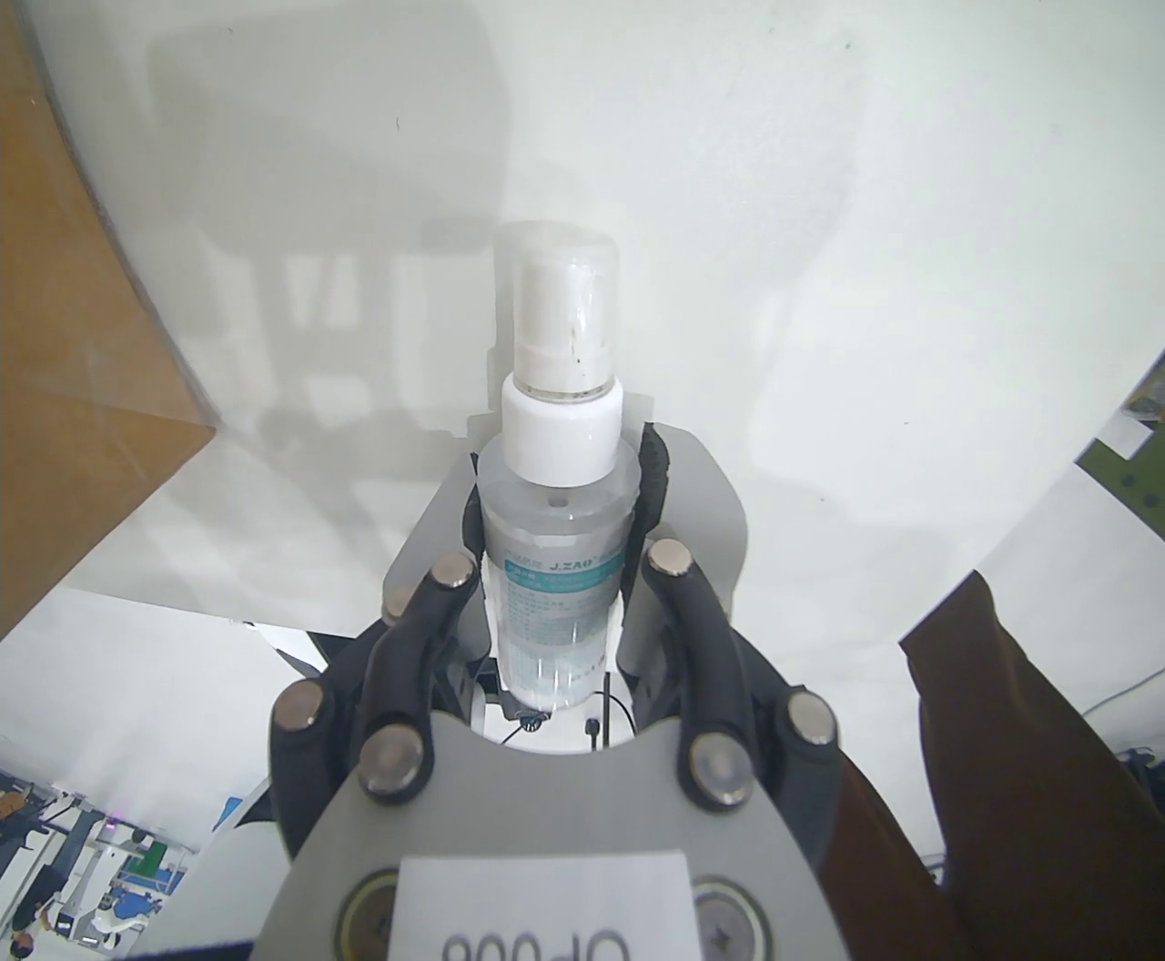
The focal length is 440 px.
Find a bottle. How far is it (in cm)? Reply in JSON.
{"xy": [560, 475], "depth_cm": 9.1}
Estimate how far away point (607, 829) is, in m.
0.053
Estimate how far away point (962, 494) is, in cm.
12.4
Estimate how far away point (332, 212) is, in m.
0.091
